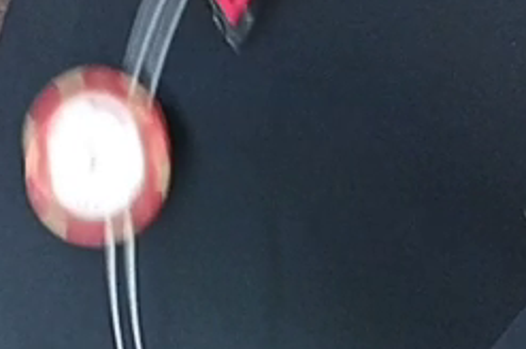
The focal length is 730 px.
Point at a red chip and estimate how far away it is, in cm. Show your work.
Location: (96, 139)
Opposite edges: (96, 67), (96, 245)
Apparent size = 245 - 67 = 178 px
Physical size ≈ 4.8 cm
Depth = focal length * physical size / apparent size = 730 * 4.8 / 178 = 19.7 cm
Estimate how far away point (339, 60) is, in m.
0.19
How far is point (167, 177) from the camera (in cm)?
18.9
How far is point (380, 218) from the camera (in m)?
0.19
